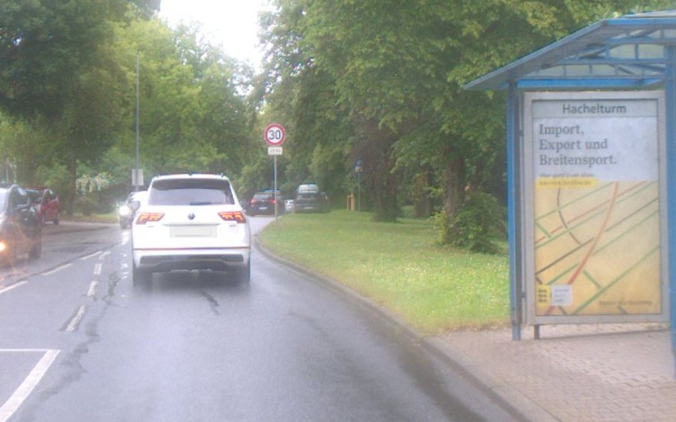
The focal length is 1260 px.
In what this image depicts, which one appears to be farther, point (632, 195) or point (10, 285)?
point (10, 285)

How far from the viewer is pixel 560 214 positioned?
11496 mm

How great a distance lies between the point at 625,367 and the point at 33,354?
16.5 ft

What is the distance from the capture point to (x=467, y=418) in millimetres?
8313

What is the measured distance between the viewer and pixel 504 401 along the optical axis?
344 inches

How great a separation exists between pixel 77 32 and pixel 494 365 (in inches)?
1379

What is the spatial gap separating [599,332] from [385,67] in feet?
42.2

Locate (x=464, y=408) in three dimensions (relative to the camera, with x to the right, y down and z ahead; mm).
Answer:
(845, 1260, 8528)

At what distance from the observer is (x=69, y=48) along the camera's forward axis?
4156cm

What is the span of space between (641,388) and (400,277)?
347 inches

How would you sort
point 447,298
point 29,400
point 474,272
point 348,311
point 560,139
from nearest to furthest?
point 29,400 → point 560,139 → point 447,298 → point 348,311 → point 474,272

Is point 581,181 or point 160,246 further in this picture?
point 160,246

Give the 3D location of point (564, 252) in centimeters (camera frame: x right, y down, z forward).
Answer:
(204, 35, 1150)

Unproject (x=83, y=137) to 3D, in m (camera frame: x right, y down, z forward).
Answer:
(-13.18, -3.61, 64.75)

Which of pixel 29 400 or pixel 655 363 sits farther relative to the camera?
pixel 655 363

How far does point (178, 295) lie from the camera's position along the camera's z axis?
1737 cm

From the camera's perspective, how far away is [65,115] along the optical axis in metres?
55.2

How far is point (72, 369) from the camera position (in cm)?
1016

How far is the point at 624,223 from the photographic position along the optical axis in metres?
11.6

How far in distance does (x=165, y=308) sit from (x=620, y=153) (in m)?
6.15

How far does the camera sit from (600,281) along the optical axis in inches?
454

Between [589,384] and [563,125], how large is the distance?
3202 mm

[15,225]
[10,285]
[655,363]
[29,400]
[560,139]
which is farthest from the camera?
[15,225]
